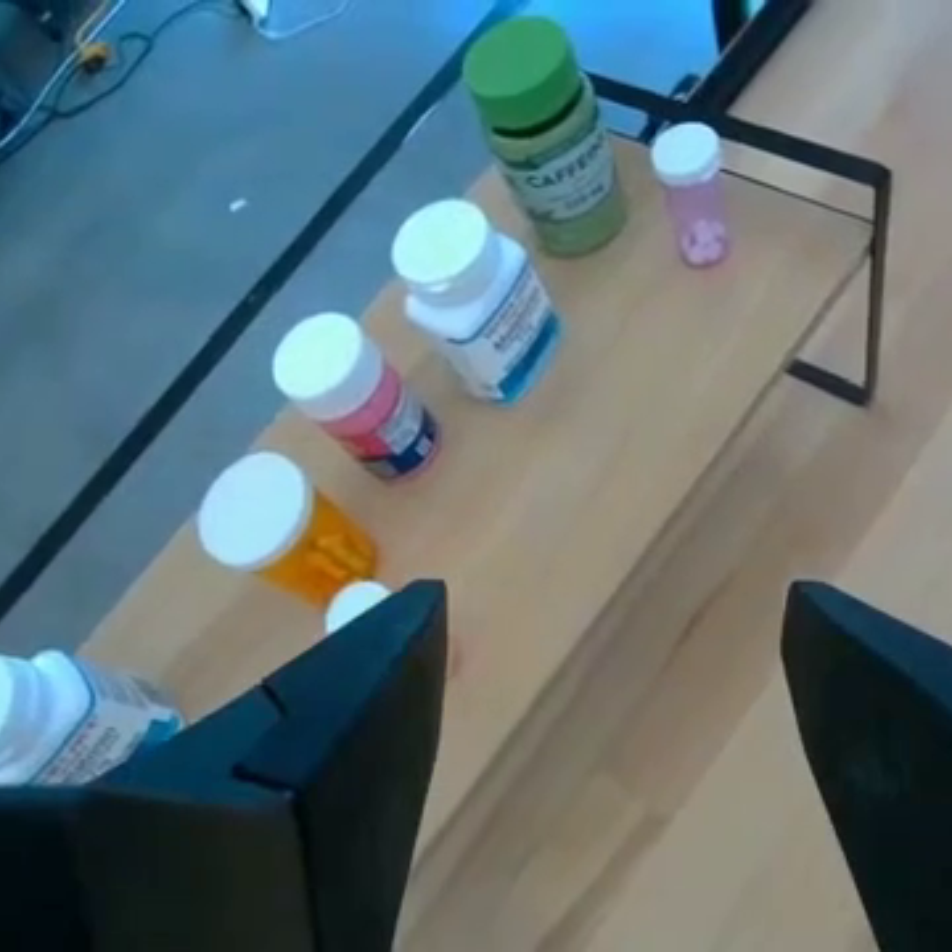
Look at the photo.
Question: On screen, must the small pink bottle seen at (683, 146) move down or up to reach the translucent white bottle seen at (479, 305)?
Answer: down

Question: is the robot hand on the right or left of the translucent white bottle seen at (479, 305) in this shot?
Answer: right

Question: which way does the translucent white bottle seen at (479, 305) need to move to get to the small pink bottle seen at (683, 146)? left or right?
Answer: right

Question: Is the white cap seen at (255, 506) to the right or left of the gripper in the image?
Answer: left

